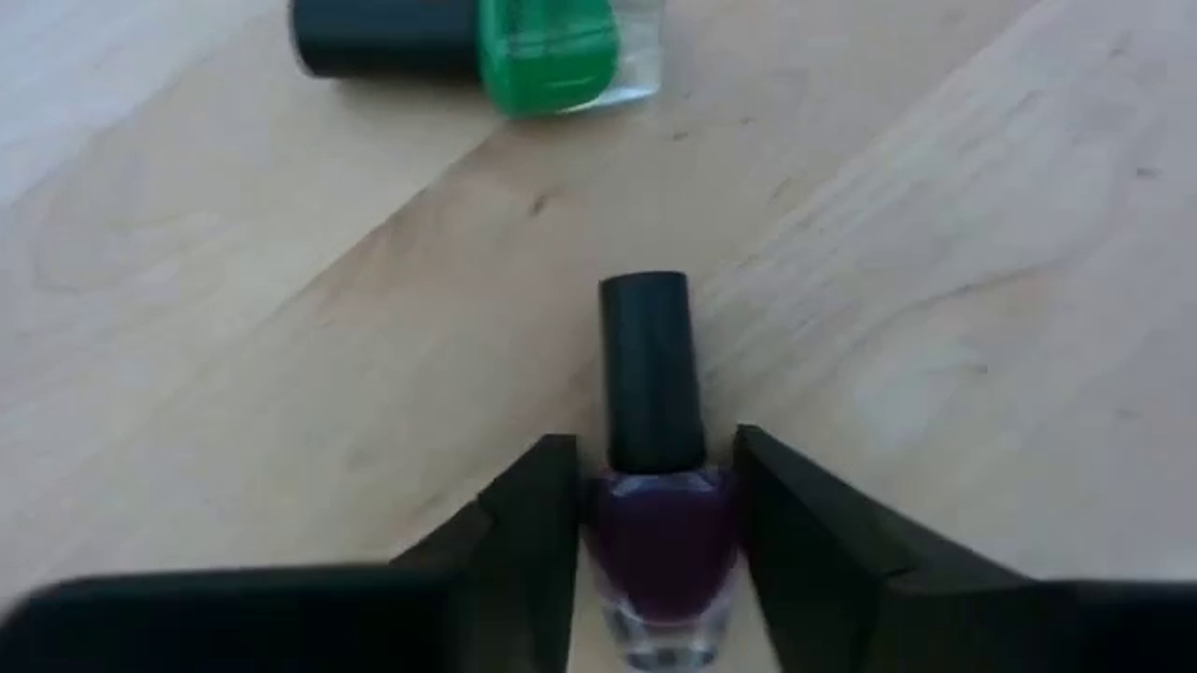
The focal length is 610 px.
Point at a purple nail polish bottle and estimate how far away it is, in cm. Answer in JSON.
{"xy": [655, 544], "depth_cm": 8.2}
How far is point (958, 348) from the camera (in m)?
0.090
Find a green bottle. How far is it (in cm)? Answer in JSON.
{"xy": [477, 40], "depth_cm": 8.7}
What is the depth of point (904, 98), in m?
0.089
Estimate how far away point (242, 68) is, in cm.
8.9
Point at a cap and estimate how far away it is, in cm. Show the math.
Pixel: (649, 376)
Edges: (647, 271), (658, 473)
Span in the image = sqrt((658 - 647)^2 + (473 - 271)^2) = 202 px
Physical span: about 2.8 cm
Depth = focal length * physical span / span in the image = 610 * 2.8 / 202 = 8.5 cm
